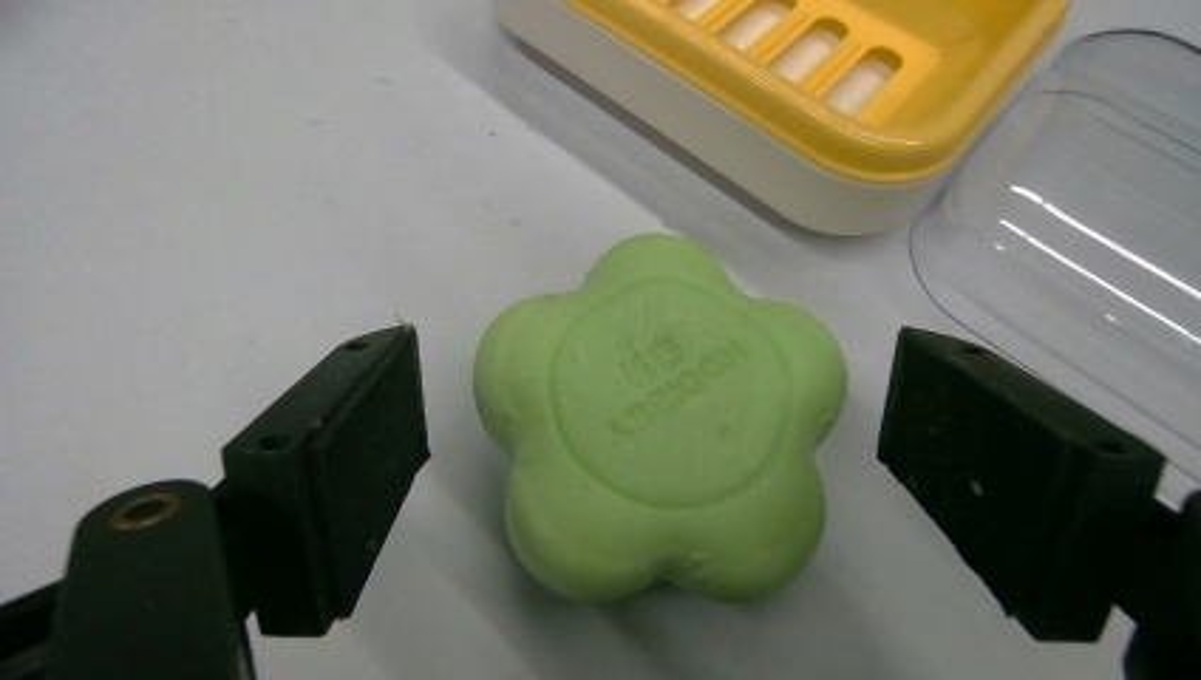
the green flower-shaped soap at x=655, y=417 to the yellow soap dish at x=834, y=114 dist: 0.074 m.
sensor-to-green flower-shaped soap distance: 0.095 m.
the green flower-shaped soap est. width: 0.057 m.
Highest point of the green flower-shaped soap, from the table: 0.036 m.
